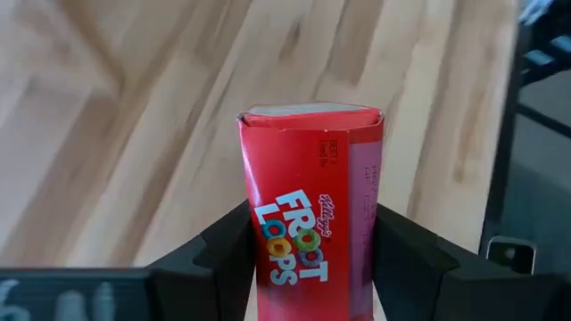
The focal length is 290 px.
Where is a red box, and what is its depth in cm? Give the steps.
Position in the image: (312, 143)
Opposite edges: (252, 211), (375, 211)
Size in pixels = 375 - 252 = 123 px
Physical size: about 3.6 cm
Depth = focal length * physical size / size in pixels = 290 * 3.6 / 123 = 8.5 cm
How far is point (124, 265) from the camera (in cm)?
22.5
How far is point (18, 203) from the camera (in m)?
0.214
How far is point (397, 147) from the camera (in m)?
0.302
